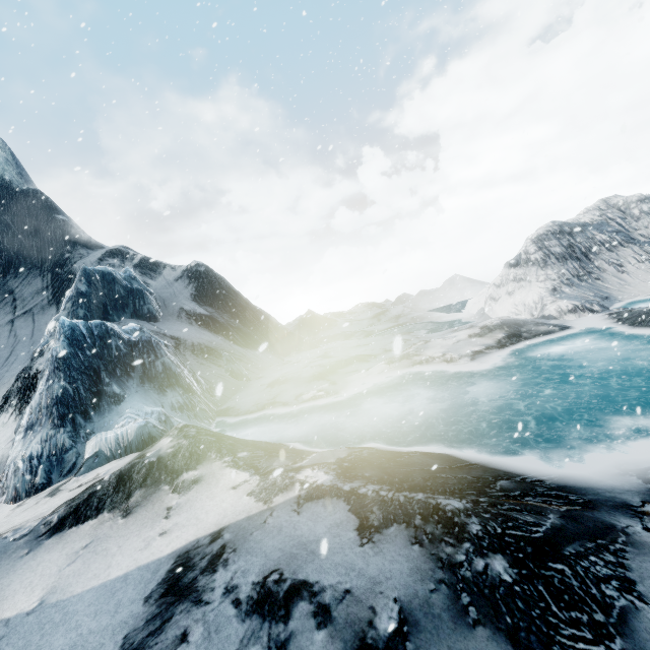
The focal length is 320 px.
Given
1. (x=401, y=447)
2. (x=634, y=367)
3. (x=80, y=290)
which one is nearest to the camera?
(x=401, y=447)

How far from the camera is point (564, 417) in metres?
7.18

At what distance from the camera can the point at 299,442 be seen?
9.55 m

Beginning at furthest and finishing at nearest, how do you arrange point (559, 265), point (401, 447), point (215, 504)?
point (559, 265) > point (401, 447) > point (215, 504)

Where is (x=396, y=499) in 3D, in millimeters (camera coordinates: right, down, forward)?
(892, 2171, 4051)

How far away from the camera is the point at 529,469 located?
213 inches

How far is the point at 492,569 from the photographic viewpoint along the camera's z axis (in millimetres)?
2979

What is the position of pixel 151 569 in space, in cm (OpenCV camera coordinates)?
(-250, 353, 470)

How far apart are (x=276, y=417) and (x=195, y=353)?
397 inches

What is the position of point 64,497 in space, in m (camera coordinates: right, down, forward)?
(-6.38, 4.22, 7.96)

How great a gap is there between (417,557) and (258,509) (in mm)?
2649

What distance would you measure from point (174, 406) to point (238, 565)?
10.9m

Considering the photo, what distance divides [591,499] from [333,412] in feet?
26.6

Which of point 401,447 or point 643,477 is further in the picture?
point 401,447

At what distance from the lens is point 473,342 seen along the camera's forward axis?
47.9ft

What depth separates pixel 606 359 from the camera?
9.90 metres

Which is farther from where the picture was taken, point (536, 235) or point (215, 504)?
point (536, 235)

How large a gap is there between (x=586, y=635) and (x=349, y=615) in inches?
75.1

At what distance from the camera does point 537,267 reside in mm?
19203

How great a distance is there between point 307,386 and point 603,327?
12.2 m

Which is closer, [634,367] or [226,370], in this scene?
[634,367]

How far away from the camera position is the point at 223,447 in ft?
24.8

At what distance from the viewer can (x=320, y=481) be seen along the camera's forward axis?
4.94m
